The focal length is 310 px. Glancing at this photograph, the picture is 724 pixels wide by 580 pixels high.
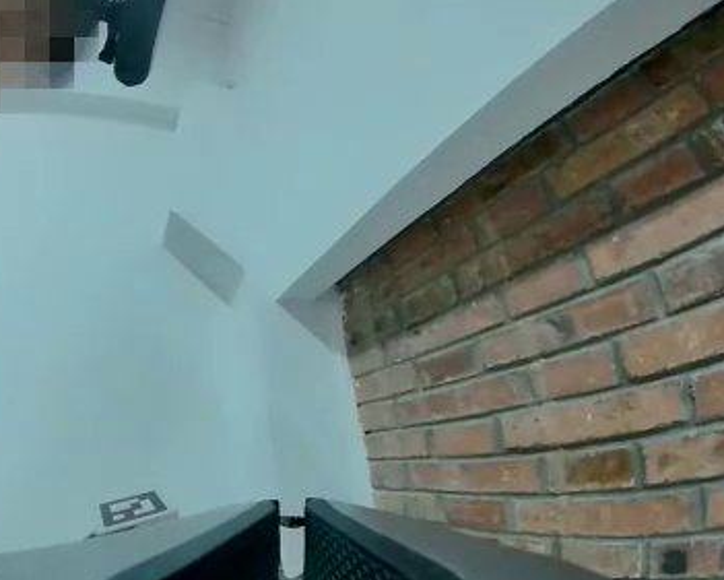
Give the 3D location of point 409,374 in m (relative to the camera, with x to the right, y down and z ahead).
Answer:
(0.090, 0.153, 0.563)

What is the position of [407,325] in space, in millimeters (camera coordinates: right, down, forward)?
(85, 64, 584)

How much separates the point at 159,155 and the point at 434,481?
102.6 cm

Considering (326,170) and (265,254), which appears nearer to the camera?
(326,170)

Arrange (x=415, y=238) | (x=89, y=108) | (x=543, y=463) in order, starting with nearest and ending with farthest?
(x=543, y=463) → (x=415, y=238) → (x=89, y=108)

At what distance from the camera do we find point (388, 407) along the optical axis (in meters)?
0.59

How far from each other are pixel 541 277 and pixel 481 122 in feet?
0.70

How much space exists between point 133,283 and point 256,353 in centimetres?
32.2

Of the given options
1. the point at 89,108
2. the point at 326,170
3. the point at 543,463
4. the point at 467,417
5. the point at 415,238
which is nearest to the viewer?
the point at 543,463

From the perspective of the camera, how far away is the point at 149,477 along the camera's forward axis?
1.374 feet

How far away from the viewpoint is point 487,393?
442 millimetres

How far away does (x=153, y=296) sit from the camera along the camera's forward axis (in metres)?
0.58

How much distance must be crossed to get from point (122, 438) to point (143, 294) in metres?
0.31

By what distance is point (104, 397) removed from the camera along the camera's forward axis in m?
0.44

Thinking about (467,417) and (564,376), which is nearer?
(564,376)

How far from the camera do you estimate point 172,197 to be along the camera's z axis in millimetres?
707

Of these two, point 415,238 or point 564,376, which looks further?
point 415,238

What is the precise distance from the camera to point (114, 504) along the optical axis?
15.9 centimetres

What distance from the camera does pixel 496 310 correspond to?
460mm

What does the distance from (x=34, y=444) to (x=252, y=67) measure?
1.15m

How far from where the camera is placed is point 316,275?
0.61 meters

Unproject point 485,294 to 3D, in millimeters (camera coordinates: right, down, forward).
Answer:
(190, 3, 478)

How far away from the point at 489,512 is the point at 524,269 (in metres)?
0.36
